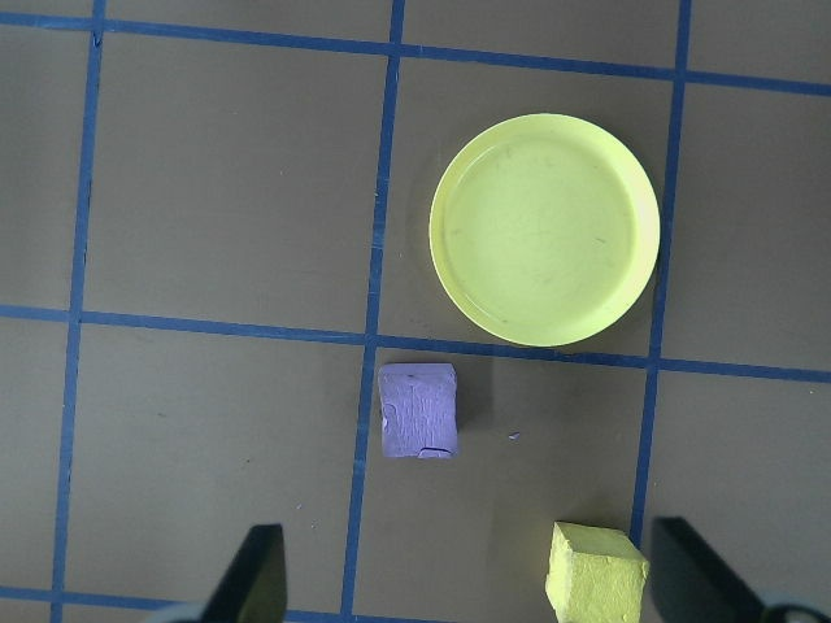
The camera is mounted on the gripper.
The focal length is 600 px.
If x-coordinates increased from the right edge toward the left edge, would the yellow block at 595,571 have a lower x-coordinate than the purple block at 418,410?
Yes

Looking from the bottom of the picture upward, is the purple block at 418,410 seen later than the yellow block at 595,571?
Yes

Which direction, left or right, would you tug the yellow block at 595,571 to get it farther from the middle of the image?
Right

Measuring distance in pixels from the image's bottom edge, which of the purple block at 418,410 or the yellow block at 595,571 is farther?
The purple block

